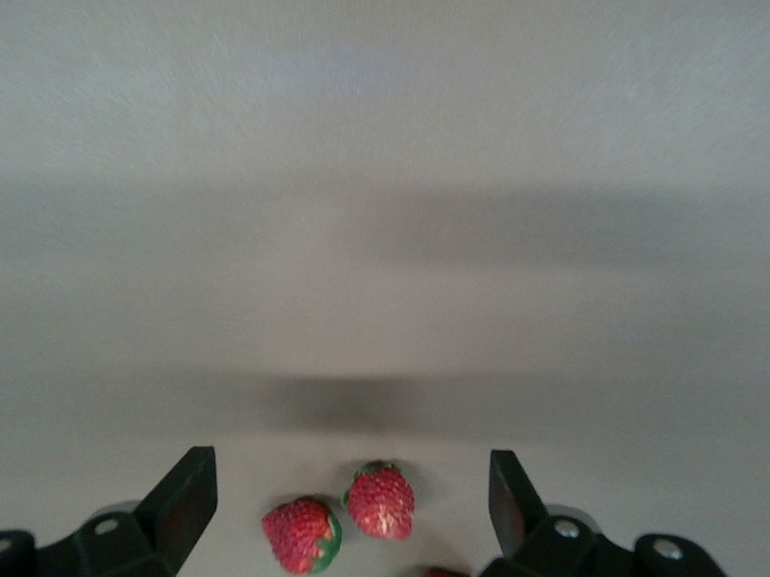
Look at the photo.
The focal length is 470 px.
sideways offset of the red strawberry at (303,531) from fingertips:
Left 2.8 centimetres.
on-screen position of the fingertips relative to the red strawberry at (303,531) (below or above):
Above.
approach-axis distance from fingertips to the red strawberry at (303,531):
4.3 centimetres.
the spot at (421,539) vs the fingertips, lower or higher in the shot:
Lower.
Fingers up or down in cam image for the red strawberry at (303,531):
Down.
